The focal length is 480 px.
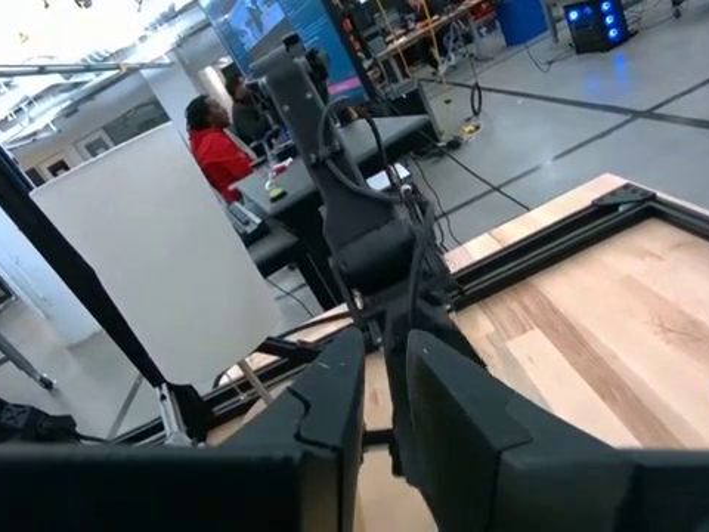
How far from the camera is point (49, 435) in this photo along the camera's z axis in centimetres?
70.4

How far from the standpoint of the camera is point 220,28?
1.37 m

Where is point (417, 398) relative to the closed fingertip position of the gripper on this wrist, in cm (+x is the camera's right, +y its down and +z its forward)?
(0.5, 0.7, -1.5)

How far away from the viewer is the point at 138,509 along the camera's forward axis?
35 mm

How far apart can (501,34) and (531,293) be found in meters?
6.25

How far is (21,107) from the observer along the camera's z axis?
426.5cm

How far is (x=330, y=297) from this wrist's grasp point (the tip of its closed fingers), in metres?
1.15

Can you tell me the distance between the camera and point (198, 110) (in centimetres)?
287.3

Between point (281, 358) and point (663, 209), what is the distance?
1.914 feet

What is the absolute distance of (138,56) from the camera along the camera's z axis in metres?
4.67

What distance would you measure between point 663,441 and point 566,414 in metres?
0.09

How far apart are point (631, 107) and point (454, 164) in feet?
4.03

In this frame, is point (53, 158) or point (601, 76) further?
point (53, 158)

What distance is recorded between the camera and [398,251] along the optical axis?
0.38 m

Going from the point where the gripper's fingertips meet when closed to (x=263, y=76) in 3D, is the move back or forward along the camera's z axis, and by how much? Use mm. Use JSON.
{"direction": "forward", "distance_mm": 323}

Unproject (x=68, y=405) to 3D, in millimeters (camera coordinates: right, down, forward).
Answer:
(-1974, 963, 3222)

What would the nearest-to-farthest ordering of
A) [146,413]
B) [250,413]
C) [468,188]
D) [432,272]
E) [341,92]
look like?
[432,272] < [250,413] < [341,92] < [146,413] < [468,188]

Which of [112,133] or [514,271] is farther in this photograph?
[112,133]

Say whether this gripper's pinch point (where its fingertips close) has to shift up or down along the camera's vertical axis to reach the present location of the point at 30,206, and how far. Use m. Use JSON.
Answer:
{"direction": "up", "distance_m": 0.092}

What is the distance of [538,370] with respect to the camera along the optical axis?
1.783 ft

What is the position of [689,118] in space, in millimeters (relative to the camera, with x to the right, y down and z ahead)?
(1870, -822, 2718)

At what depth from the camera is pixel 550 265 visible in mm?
697

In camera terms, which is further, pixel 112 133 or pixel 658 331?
pixel 112 133

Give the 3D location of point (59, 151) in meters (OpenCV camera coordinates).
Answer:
(-2.854, -1.108, 4.522)

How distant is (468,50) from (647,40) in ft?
6.88

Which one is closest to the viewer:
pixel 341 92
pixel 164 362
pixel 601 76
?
pixel 164 362

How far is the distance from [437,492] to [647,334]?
1.726 feet
